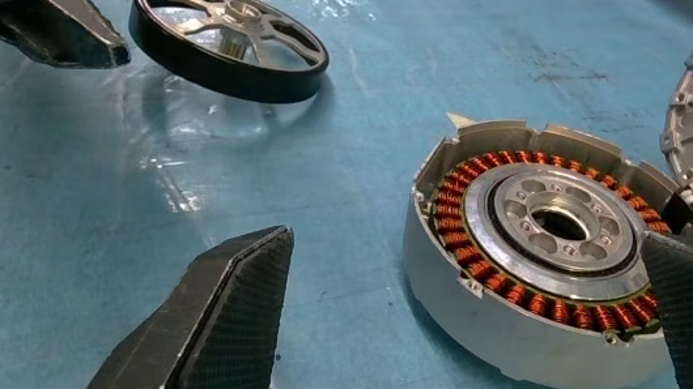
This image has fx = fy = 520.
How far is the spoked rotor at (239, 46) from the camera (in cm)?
20.2
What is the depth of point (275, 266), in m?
0.093
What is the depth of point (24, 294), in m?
0.136
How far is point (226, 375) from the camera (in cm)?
7.0
